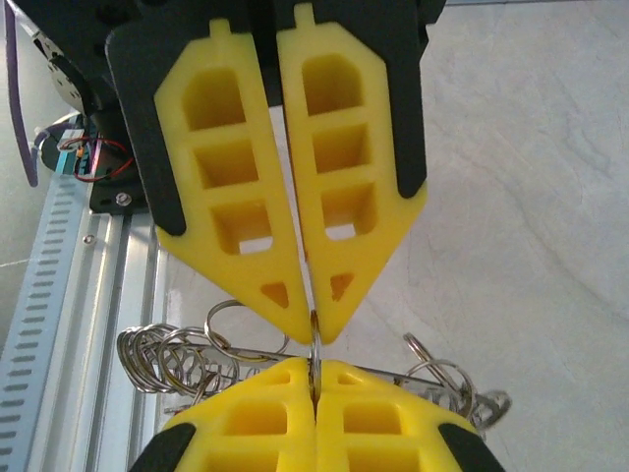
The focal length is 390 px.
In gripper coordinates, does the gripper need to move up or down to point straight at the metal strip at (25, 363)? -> down
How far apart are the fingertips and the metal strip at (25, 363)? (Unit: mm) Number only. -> 327
